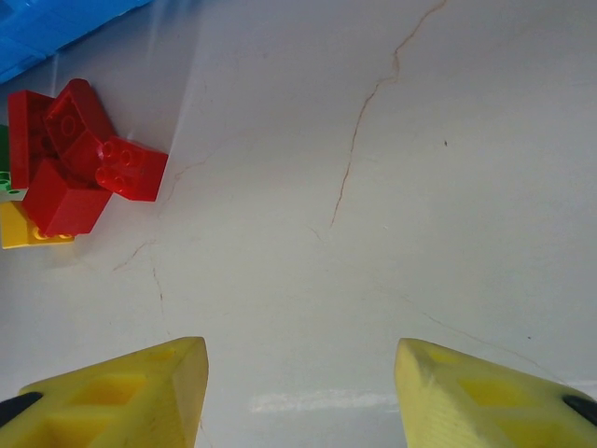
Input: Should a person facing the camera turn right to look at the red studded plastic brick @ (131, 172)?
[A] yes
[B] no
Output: A
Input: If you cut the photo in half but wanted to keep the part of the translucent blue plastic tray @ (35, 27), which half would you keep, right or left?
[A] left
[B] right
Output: A
